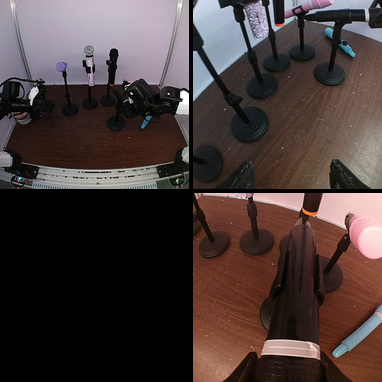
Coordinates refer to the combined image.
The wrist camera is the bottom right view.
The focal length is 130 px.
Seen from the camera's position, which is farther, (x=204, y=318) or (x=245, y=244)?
(x=245, y=244)

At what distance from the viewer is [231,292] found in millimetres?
331

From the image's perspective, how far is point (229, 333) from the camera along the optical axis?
0.289 meters

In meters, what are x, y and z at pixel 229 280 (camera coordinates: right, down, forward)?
(-0.158, -0.020, 0.344)

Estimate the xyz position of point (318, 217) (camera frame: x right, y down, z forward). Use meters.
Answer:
(0.135, -0.301, 0.513)

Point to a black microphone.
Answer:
(295, 299)

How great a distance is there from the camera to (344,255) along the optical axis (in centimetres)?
42.1

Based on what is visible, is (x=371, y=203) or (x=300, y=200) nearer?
(x=371, y=203)

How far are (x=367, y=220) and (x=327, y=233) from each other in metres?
0.376

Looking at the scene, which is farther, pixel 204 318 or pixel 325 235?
pixel 325 235

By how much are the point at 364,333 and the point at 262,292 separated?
286 mm

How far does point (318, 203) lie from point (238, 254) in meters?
0.273

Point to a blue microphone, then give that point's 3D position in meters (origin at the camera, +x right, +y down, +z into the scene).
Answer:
(363, 331), at (0.196, 0.112, 0.295)

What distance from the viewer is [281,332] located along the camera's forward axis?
0.073 meters

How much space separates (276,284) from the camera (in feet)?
0.304

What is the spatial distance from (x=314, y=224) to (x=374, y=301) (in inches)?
13.71

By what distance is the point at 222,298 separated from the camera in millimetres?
321

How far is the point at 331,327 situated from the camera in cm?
32.1

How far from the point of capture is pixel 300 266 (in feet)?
0.330
